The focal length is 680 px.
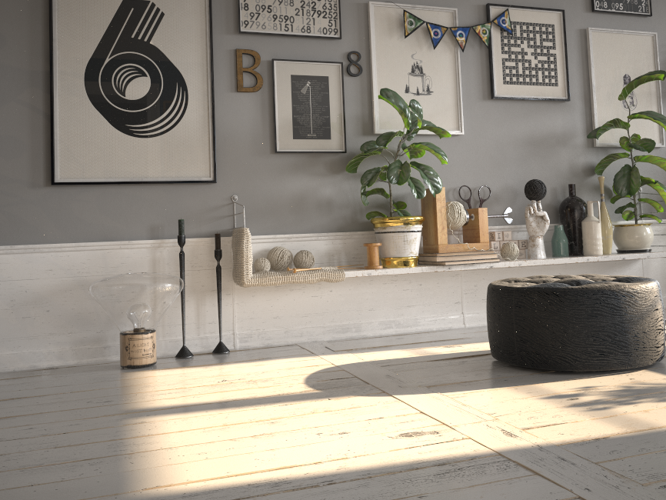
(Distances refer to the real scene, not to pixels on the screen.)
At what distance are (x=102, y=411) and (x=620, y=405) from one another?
1.73 meters

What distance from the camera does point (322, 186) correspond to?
385 cm

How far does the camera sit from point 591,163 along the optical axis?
4.41 metres

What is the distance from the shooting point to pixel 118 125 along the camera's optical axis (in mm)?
3495

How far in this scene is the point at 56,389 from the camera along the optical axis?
2.86 meters

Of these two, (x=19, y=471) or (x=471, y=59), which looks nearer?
(x=19, y=471)

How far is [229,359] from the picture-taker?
3.37 metres

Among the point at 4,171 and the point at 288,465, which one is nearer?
the point at 288,465

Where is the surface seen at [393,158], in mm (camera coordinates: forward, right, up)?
(3983, 357, 538)

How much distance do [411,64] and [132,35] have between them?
5.23 ft

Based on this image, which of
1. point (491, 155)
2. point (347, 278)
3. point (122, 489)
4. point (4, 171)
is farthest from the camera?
point (491, 155)

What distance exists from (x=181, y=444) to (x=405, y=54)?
2751 millimetres

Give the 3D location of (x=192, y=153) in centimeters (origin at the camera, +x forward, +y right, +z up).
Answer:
(361, -74, 51)

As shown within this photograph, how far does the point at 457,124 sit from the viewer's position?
13.4 feet

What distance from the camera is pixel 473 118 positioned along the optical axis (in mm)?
4143

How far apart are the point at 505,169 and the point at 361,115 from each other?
3.29 ft

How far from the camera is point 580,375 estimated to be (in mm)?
2646

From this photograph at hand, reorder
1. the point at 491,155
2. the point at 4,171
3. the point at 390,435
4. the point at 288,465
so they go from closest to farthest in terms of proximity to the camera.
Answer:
the point at 288,465 < the point at 390,435 < the point at 4,171 < the point at 491,155

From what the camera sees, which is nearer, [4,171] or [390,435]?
[390,435]

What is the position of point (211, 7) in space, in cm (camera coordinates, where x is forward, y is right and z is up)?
(362, -66, 131)

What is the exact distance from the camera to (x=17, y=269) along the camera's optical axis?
3.38 meters

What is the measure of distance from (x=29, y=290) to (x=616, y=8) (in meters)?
4.01

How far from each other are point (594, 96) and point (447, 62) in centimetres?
110
